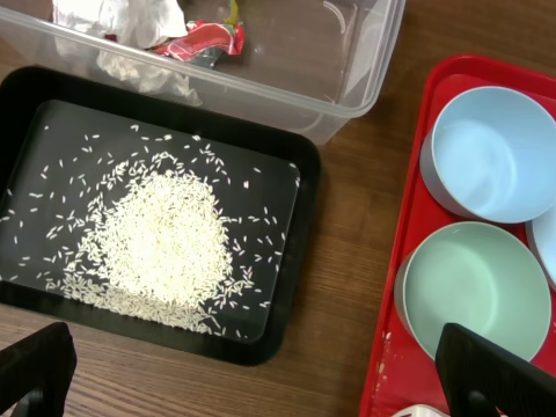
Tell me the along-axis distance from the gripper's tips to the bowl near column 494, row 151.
27.9 centimeters.
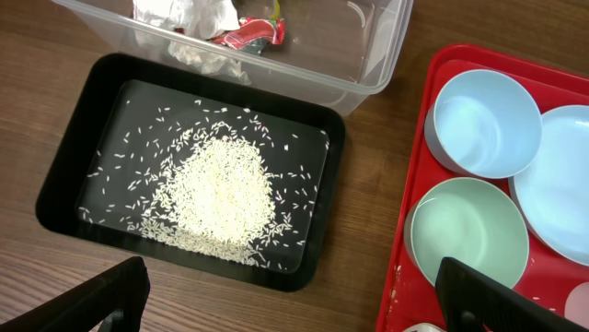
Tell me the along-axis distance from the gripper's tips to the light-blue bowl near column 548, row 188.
23.4 centimeters.
